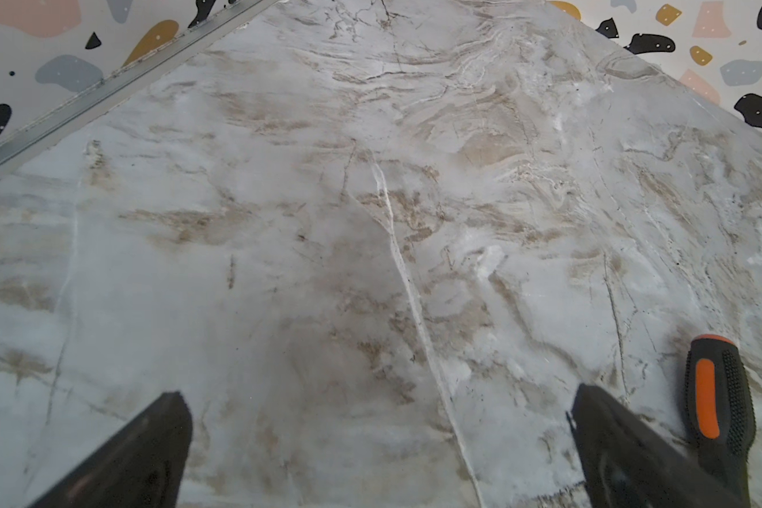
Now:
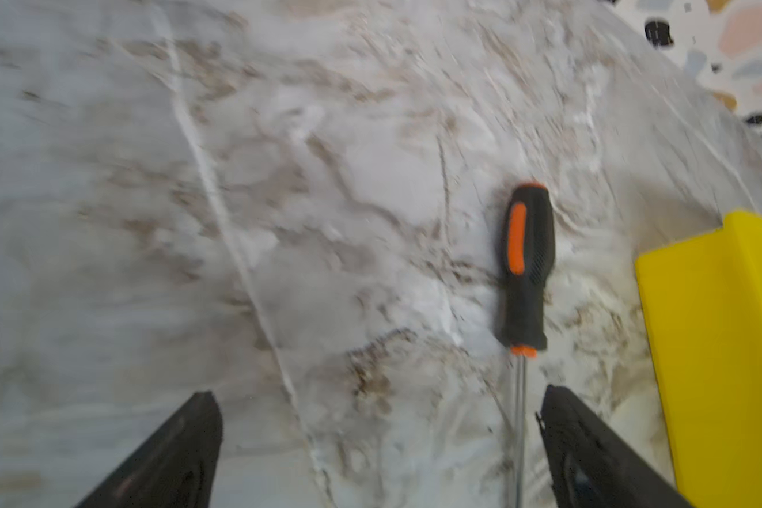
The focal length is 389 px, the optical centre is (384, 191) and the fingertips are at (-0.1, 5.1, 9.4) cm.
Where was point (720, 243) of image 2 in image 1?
out of view
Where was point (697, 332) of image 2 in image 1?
out of view
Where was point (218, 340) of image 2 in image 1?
[428, 462]
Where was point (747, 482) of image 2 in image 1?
out of view
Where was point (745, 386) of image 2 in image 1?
out of view
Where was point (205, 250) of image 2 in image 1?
[416, 375]
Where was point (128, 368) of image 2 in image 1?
[364, 477]
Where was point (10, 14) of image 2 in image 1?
[290, 177]
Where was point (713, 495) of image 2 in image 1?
out of view
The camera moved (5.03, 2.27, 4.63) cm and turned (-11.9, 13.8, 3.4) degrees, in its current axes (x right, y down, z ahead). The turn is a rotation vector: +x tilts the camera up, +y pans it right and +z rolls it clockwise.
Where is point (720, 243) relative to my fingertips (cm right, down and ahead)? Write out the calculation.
In image 1: out of view, so can't triangulate
Depth ≈ 25.0 cm
Right of the camera ≈ 21.7 cm
Down from the camera ≈ 3.1 cm
From the fingertips = (right, down, depth) − fingertips = (21.7, 3.1, 25.0) − (-0.1, 5.1, 9.4) = (21.8, -2.0, 15.6) cm
Between the fingers? no
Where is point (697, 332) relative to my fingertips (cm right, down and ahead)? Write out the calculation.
In image 1: out of view, so can't triangulate
Depth ≈ 25.0 cm
Right of the camera ≈ 20.2 cm
Down from the camera ≈ 8.4 cm
From the fingertips = (right, down, depth) − fingertips = (20.2, 8.4, 25.0) − (-0.1, 5.1, 9.4) = (20.3, 3.3, 15.6) cm
Between the fingers? no
